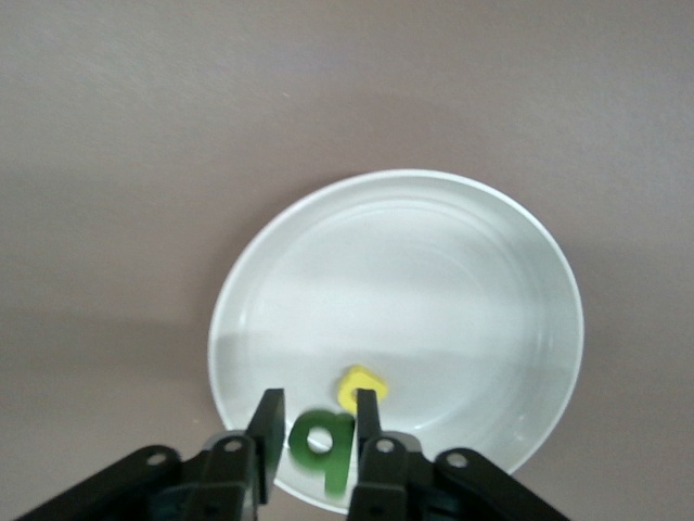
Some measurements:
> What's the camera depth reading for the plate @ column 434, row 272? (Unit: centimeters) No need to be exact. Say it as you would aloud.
twenty-three centimetres
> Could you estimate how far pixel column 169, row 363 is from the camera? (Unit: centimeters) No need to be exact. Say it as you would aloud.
twenty-four centimetres
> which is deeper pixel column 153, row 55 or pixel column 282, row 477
pixel column 282, row 477
